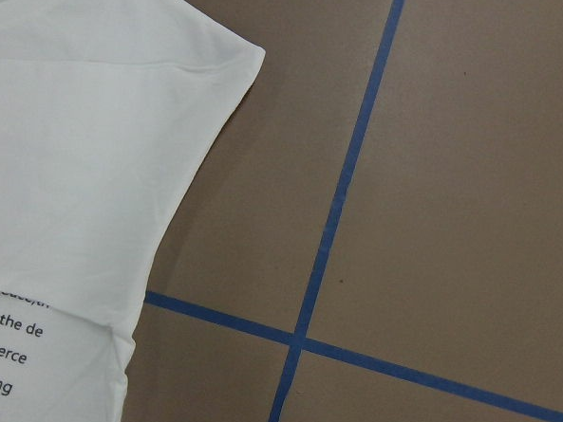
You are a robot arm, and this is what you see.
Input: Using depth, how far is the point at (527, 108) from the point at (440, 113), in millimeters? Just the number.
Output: 79
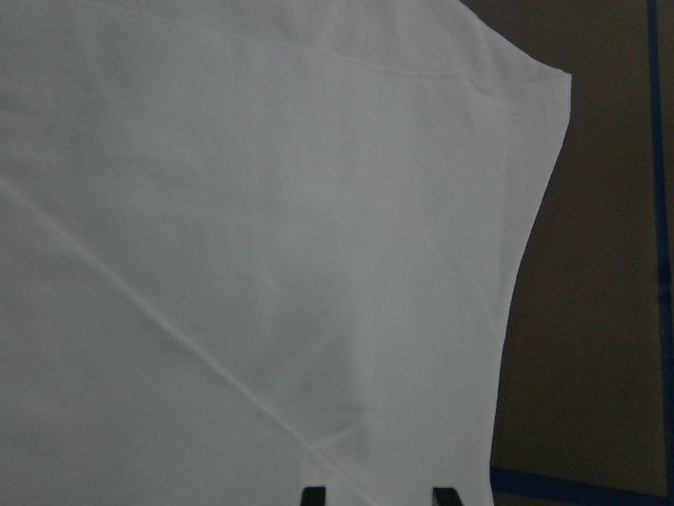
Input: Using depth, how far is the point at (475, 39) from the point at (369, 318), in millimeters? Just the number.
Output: 180
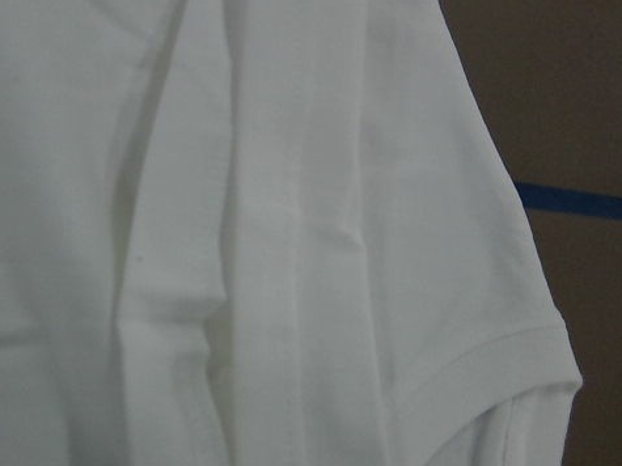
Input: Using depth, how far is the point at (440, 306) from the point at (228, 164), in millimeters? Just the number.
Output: 86
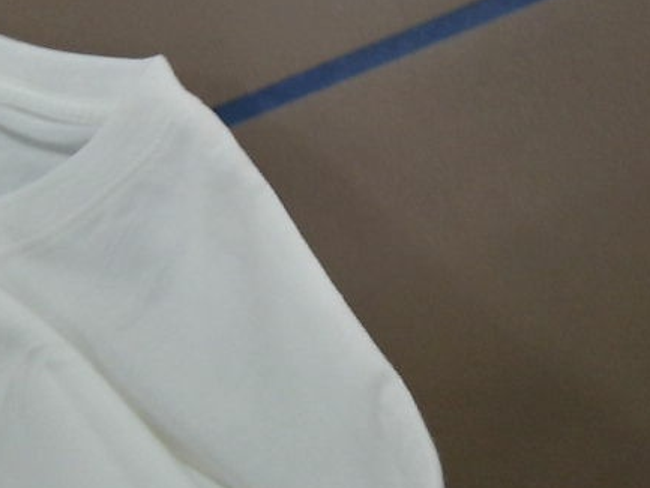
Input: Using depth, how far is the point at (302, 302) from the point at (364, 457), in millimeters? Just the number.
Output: 50
